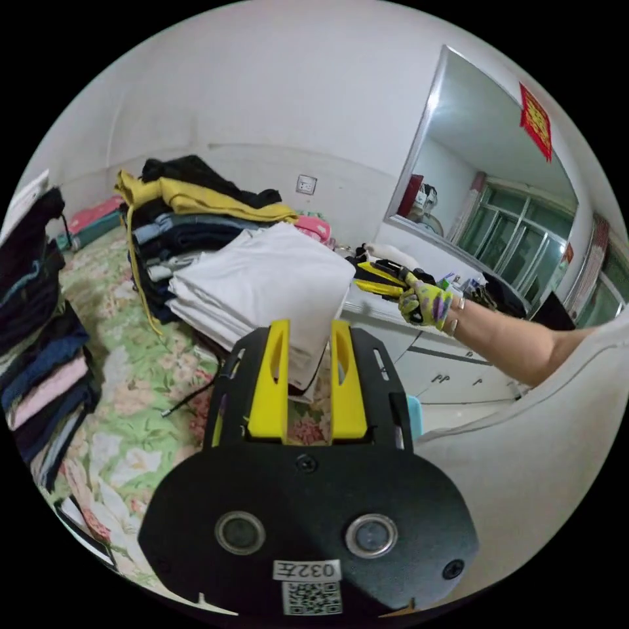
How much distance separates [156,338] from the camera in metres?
0.308

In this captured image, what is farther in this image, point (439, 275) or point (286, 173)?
point (439, 275)

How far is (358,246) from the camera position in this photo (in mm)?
1025

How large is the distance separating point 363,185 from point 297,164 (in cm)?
36.0

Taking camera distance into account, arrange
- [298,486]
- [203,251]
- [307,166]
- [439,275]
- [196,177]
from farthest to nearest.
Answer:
[439,275] → [307,166] → [203,251] → [196,177] → [298,486]

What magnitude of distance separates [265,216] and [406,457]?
18.55 inches

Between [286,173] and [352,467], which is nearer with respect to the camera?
[352,467]

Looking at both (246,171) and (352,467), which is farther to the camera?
(246,171)

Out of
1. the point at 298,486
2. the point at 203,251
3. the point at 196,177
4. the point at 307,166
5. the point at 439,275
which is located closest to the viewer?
the point at 298,486

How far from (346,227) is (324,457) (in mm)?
1083

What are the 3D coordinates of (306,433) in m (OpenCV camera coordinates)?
(-0.016, 0.193, 0.286)

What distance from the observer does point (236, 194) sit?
31.6 centimetres

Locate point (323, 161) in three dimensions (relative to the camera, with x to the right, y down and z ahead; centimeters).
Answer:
(3.6, -79.5, 72.2)

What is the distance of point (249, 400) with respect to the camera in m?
0.070

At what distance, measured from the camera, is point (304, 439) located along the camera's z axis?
27.4 cm

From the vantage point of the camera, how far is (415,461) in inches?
1.76

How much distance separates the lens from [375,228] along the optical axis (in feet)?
3.098

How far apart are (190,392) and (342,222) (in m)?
1.016

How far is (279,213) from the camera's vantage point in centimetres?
41.6

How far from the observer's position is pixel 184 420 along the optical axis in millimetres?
224

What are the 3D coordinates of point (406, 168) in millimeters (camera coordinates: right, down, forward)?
(463, -782, 686)

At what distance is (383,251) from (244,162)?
2.833 feet

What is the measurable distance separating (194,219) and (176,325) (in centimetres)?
23.3
